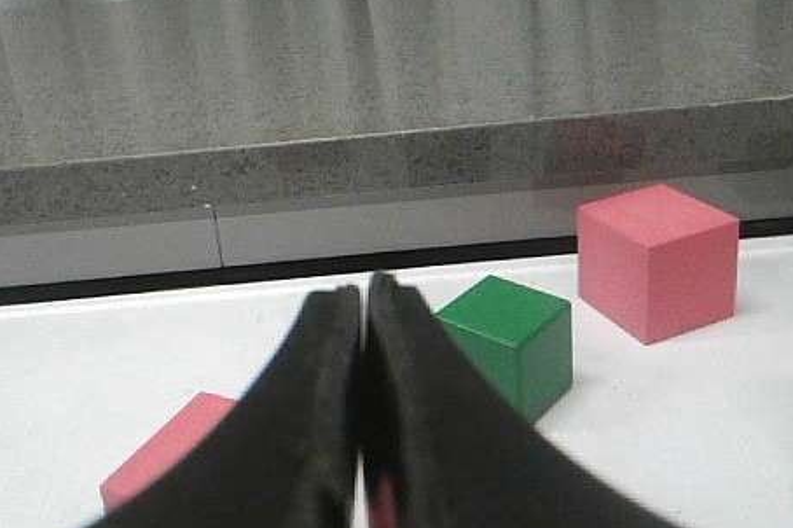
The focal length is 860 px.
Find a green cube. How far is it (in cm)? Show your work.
Location: (512, 331)
Edges: (475, 284), (570, 384)
Apparent span = sqrt((570 - 475)^2 + (384 - 284)^2) = 138 px
Actual span: about 6.6 cm
Distance from the camera = focal length * actual span / apparent span = 860 * 6.6 / 138 = 41.1 cm
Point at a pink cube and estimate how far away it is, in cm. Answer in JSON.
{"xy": [657, 249], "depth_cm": 44.3}
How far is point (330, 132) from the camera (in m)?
0.540
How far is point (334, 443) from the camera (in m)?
0.076
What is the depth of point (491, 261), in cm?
56.1
